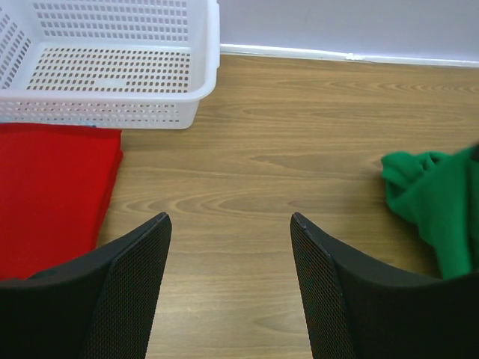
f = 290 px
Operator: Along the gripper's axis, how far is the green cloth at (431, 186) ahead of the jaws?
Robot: 117mm
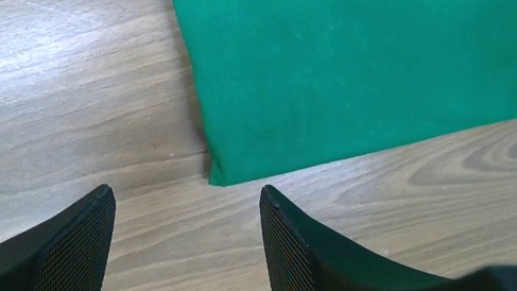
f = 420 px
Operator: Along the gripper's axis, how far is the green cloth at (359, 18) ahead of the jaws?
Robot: 105mm
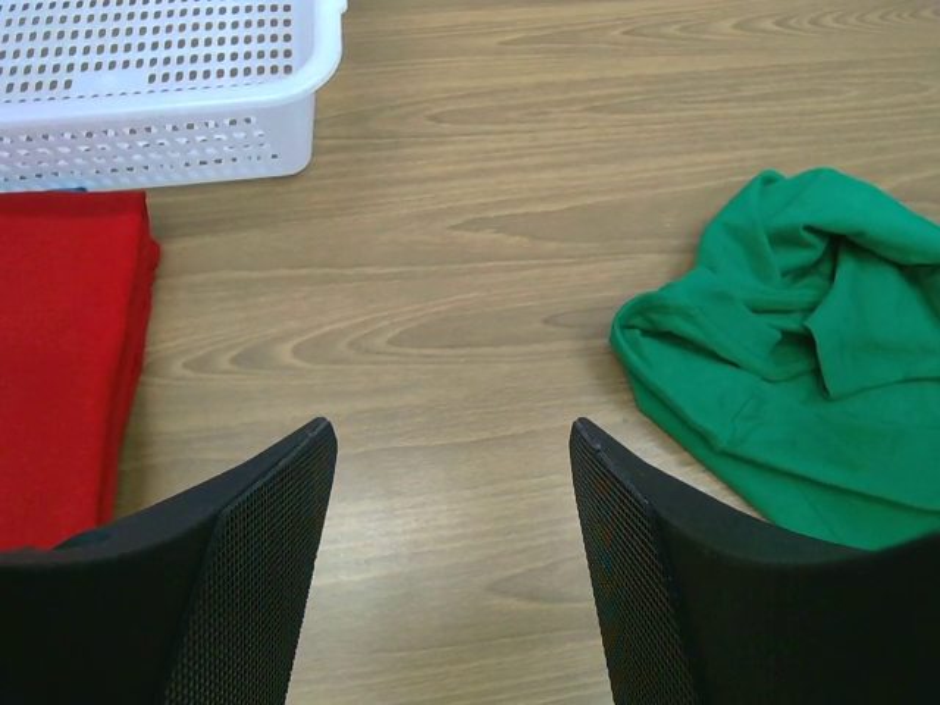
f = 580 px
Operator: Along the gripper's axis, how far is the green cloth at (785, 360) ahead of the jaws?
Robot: 133mm
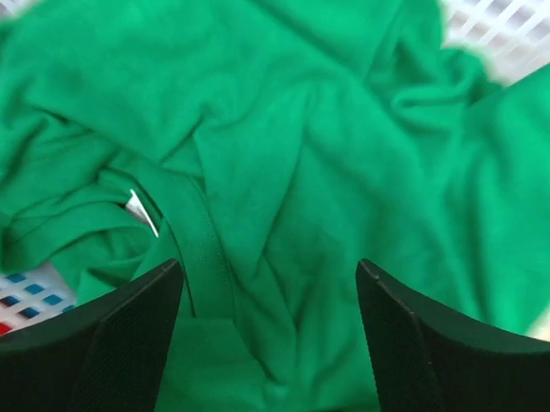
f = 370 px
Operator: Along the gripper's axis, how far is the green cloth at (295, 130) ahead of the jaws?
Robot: 54mm
